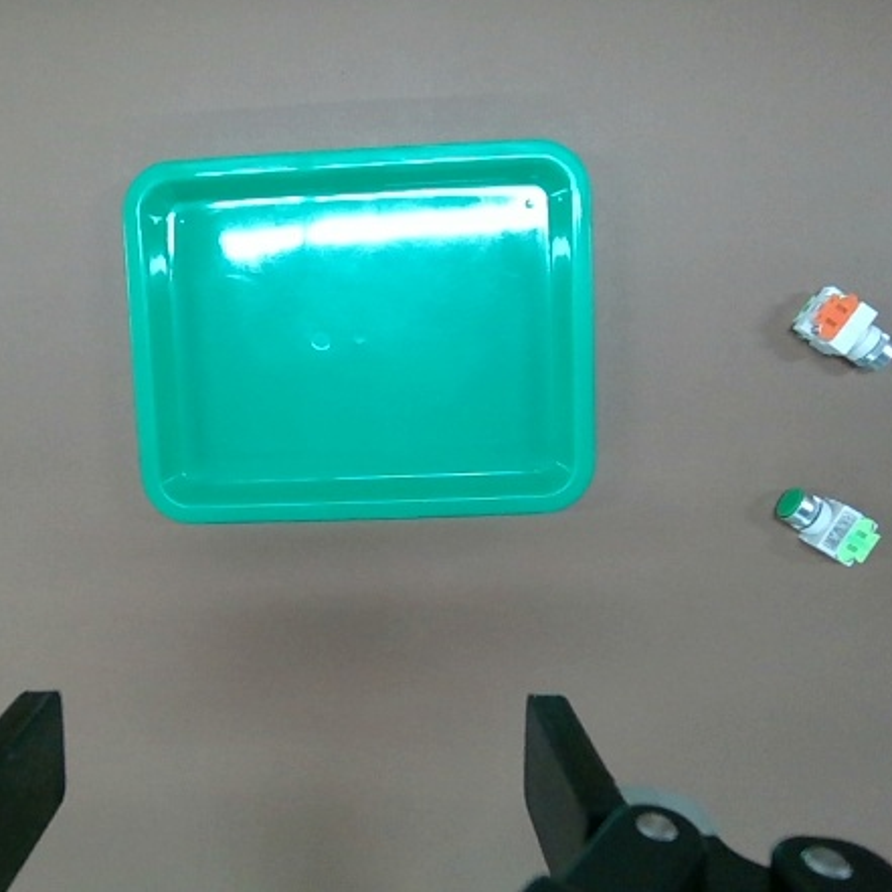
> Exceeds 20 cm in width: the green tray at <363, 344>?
Yes.
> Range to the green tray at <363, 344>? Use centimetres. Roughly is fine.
Approximately 59 cm.
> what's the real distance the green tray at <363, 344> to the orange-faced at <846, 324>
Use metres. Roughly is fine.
Looks like 0.34 m.
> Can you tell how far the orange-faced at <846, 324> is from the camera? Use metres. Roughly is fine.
The camera is 0.55 m from the orange-faced at <846, 324>.
